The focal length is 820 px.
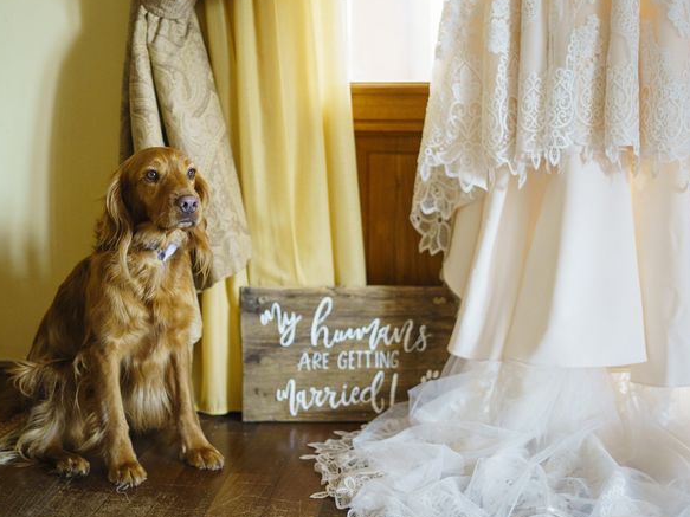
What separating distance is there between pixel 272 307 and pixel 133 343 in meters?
0.38

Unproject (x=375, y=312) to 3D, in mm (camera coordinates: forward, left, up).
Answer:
(1939, -72, -128)

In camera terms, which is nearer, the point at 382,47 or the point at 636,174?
the point at 636,174

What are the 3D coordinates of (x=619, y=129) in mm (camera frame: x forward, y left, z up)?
(1463, -488, 229)

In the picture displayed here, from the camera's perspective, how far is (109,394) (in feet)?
5.41

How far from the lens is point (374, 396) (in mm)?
1957

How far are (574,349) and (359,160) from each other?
763 mm

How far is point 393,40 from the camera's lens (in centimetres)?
200

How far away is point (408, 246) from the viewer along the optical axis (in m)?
2.07

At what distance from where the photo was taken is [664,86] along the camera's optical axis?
1449 mm

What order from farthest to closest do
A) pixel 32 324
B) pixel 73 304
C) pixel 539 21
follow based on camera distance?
pixel 32 324
pixel 73 304
pixel 539 21

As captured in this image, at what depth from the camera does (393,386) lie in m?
1.95

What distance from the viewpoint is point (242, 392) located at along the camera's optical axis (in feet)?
6.58

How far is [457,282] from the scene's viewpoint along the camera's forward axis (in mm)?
1755

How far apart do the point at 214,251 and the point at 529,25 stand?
2.70 feet

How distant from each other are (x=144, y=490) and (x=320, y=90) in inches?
37.5

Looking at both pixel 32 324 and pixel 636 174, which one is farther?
pixel 32 324

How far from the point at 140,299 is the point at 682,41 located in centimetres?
112

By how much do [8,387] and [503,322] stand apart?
3.89 ft

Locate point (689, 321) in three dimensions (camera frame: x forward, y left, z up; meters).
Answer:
(1.53, -0.64, -0.12)

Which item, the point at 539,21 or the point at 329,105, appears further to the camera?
the point at 329,105

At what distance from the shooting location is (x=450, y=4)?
1601 millimetres

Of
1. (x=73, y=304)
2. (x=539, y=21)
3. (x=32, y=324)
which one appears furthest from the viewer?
(x=32, y=324)
